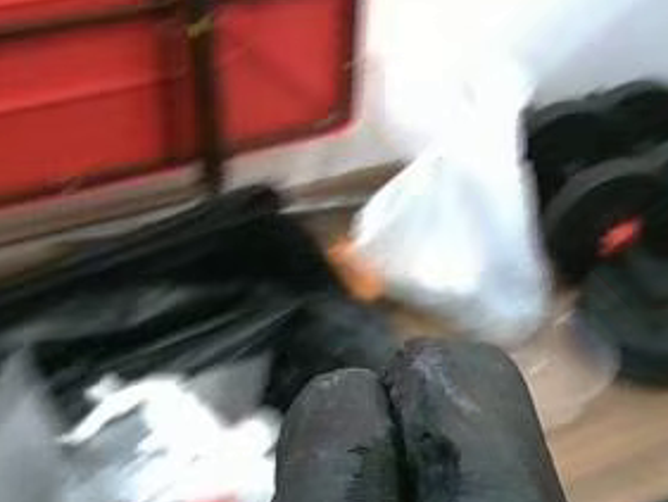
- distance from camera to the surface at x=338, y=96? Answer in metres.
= 1.297
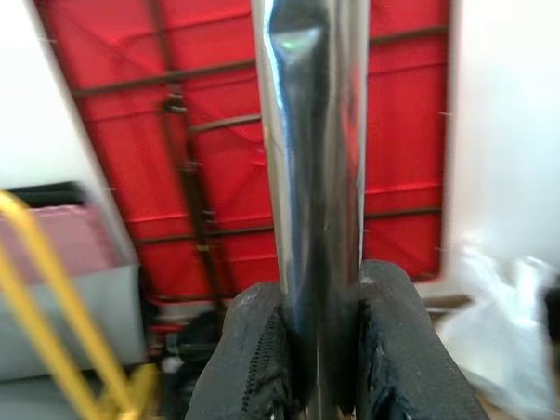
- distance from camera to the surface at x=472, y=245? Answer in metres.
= 1.049
